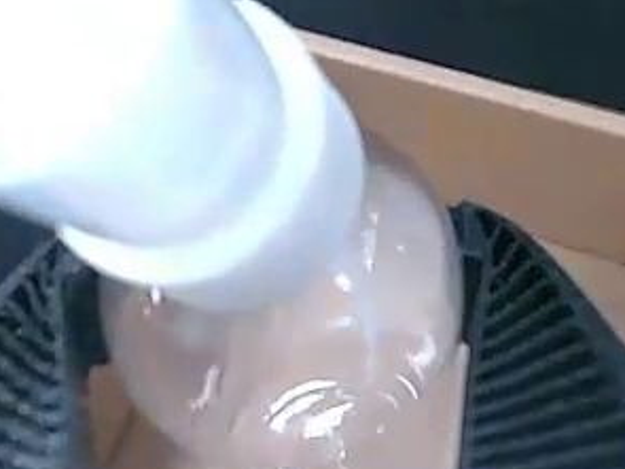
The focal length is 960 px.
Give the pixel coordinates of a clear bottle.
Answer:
(284, 406)

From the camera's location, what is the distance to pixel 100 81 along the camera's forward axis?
6.4cm

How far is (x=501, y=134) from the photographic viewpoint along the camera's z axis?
214 millimetres

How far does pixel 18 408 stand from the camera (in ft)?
0.319

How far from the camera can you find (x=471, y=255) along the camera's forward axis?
12.3 cm

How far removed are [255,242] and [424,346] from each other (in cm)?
3.7

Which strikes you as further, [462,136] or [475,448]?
[462,136]

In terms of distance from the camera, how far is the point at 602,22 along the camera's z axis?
0.270m

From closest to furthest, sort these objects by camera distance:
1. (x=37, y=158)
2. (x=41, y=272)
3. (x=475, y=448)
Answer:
(x=37, y=158) < (x=475, y=448) < (x=41, y=272)

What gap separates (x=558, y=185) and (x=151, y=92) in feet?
0.555

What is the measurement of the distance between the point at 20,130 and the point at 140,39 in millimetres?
11

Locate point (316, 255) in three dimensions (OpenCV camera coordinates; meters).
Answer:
(0.000, 0.002, 0.098)

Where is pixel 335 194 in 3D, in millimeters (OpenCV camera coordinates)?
(2, -4, 94)

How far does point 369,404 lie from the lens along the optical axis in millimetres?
114

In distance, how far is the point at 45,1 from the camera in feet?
0.213

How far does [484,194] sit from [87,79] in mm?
179

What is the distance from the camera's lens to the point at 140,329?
11.1cm

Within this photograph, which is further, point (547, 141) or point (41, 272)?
point (547, 141)
